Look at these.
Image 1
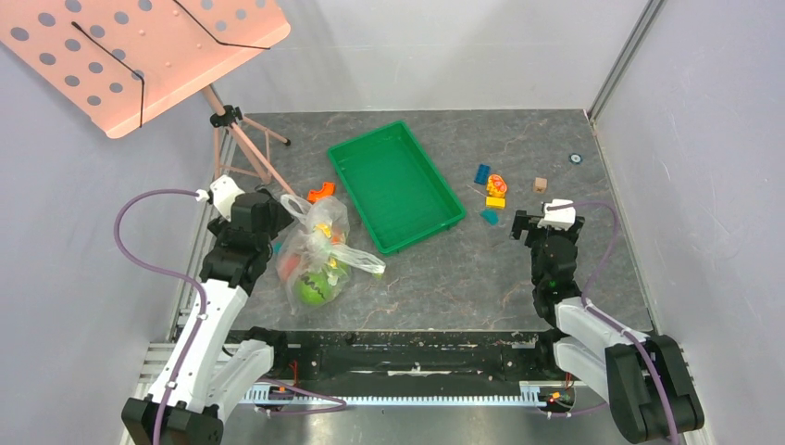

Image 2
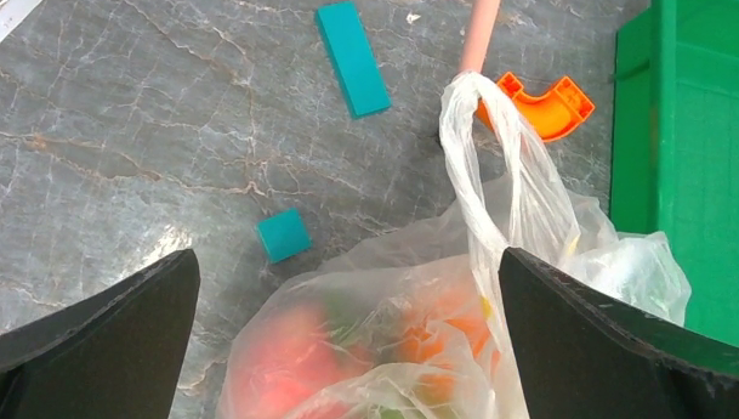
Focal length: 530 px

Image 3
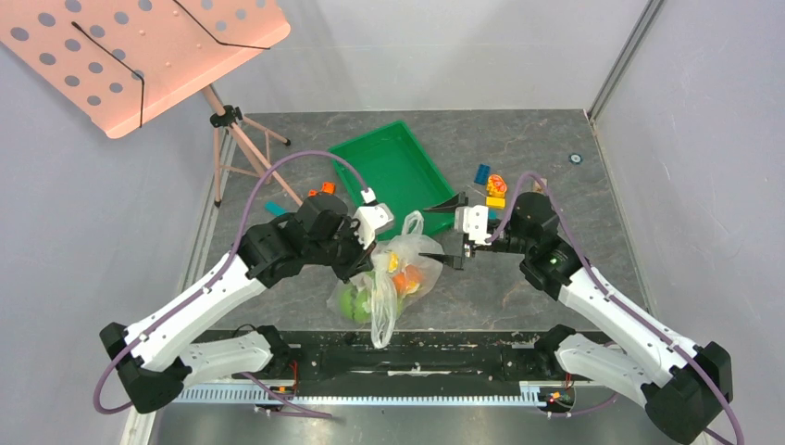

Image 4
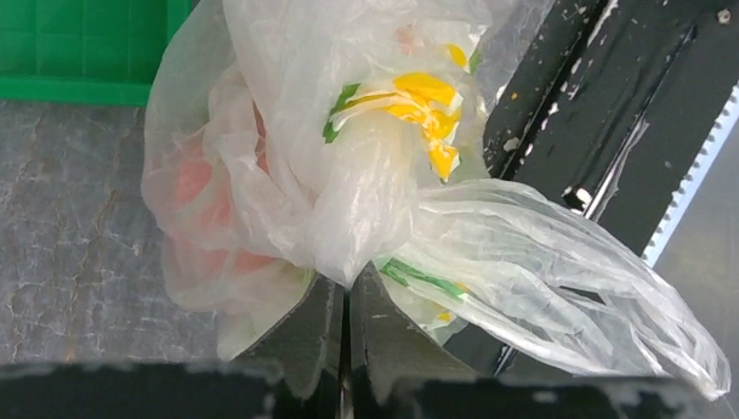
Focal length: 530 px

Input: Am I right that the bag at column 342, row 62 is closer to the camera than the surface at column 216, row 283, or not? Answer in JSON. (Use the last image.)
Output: {"estimate": true}
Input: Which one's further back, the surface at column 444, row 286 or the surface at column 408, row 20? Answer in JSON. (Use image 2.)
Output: {"estimate": "surface at column 408, row 20"}
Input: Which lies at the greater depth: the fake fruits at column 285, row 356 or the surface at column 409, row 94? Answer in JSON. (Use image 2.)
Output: {"estimate": "surface at column 409, row 94"}
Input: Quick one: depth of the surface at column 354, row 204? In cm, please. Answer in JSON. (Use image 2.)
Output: {"estimate_cm": 33.9}
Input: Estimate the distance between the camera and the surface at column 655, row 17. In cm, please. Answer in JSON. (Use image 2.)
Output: {"estimate_cm": 35.0}
